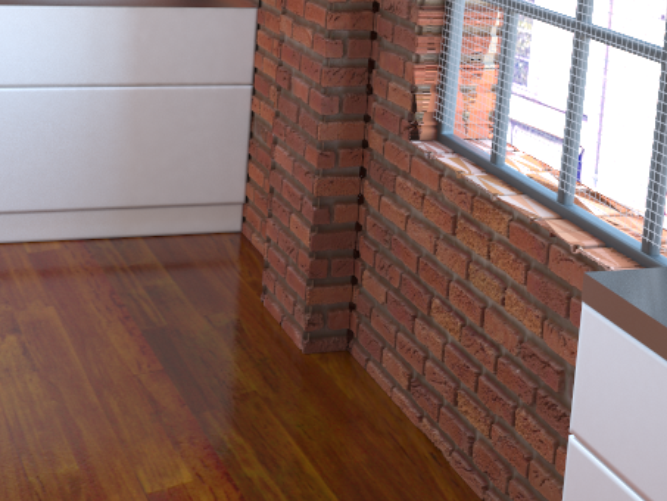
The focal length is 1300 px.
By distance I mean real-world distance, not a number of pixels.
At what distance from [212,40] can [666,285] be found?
2687mm

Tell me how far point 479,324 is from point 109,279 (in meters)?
1.52

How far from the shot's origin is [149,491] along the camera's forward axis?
10.0ft

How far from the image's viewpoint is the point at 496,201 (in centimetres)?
301

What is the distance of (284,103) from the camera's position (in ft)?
12.6

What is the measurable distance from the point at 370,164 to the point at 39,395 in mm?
1067

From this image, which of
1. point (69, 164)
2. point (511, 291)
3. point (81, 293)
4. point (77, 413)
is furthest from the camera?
point (69, 164)

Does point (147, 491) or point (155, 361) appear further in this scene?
point (155, 361)

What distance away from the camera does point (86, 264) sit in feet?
14.2

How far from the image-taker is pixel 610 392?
201cm

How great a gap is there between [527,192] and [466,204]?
0.17 metres

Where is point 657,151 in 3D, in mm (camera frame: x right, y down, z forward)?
(613, -189, 2503)

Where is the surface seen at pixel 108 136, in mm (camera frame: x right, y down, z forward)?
(-767, -380, 4414)

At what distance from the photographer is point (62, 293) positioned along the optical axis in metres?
4.07

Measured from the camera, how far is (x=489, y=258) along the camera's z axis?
306cm

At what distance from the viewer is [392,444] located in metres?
3.37

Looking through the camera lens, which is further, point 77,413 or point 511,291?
point 77,413

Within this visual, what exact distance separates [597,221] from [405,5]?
0.87m

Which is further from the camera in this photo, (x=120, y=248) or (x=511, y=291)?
(x=120, y=248)

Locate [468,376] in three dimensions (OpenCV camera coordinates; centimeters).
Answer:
(31, 28, 318)

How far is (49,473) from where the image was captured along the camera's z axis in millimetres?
3085

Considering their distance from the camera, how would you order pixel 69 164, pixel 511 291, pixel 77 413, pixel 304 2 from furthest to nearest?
pixel 69 164
pixel 304 2
pixel 77 413
pixel 511 291

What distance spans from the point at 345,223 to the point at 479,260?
2.31 ft
